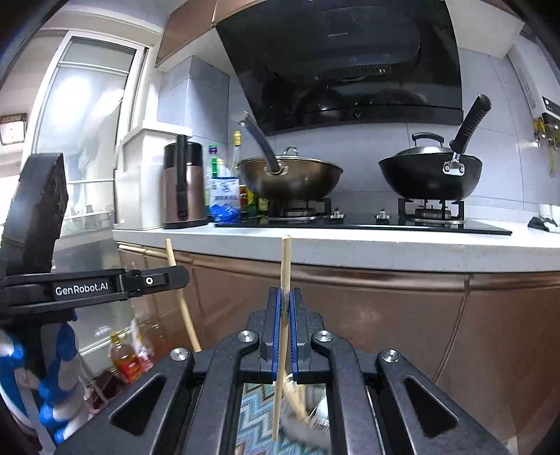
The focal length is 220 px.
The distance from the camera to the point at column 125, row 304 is 92.1 cm.
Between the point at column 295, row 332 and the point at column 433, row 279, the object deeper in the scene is the point at column 433, row 279.
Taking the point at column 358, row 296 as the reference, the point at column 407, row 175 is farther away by 13.0 cm.
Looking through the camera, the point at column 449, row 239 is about 26.4 cm away.
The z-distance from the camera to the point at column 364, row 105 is 68.4 cm.
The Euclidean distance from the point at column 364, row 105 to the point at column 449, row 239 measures 67.1 cm.
